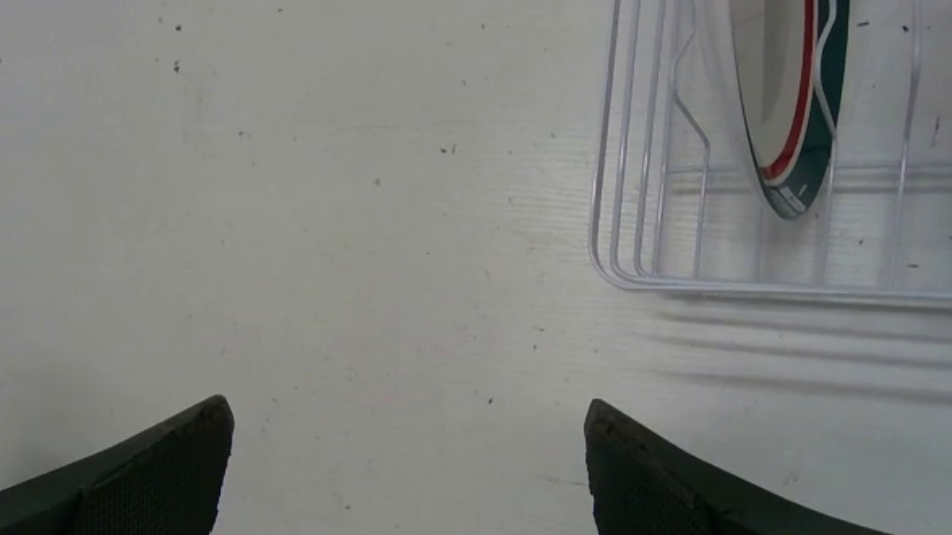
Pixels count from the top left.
Q: How far must the jaws travel forward to reach the level of the dish rack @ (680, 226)? (Unit: cm)
A: Roughly 20.5 centimetres
Q: I'm aiming for the dish rack: left or right from here?
A: Right
